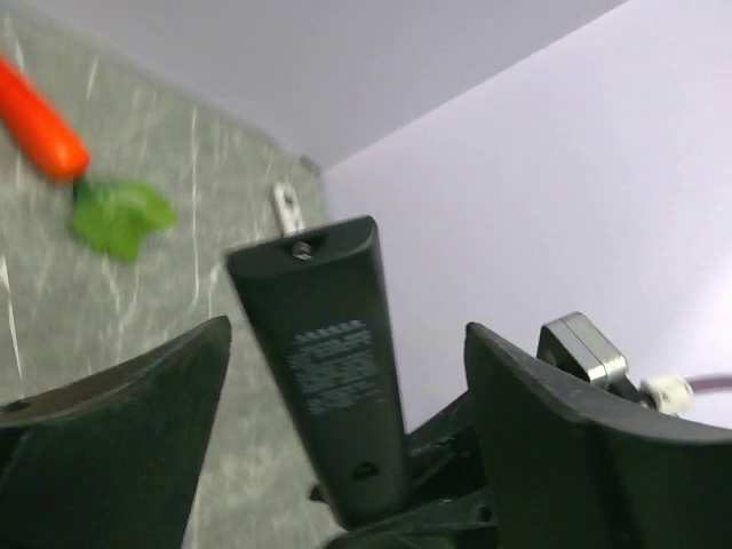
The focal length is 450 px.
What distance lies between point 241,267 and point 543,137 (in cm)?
79.3

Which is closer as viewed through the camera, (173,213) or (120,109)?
(173,213)

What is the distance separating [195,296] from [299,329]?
1.389 ft

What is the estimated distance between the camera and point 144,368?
98 mm

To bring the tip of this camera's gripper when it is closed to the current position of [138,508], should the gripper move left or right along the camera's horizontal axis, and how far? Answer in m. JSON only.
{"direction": "left", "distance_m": 0.041}

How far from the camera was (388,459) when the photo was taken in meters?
0.199

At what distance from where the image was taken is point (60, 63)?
1.597ft

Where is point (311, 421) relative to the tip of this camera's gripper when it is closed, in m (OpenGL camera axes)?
(-0.014, -0.038, -0.023)

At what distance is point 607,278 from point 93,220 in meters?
0.734

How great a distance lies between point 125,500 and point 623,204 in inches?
32.20

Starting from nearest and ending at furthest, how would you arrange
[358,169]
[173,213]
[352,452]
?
[352,452], [173,213], [358,169]

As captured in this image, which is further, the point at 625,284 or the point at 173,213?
the point at 625,284

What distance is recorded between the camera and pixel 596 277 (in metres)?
0.743

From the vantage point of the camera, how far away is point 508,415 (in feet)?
0.343

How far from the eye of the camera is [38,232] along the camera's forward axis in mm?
396

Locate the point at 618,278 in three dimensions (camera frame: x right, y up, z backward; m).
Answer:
(0.416, -0.002, -0.729)

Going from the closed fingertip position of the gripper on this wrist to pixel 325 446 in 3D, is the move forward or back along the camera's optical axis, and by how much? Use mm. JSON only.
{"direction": "forward", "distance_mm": 34}

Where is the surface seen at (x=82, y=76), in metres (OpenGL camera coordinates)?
(-0.323, 0.231, -0.508)

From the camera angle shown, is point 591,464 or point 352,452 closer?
point 591,464

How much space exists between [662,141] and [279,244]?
0.796 m

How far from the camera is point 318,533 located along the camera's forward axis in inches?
21.78

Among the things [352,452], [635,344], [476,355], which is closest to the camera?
[476,355]

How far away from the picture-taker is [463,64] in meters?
0.793

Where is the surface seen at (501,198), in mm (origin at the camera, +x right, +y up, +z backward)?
(252, 145, -821)

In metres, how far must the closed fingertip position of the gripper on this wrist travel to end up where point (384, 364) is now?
0.025

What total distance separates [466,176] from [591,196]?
8.77 inches

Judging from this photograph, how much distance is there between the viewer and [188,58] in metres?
0.618
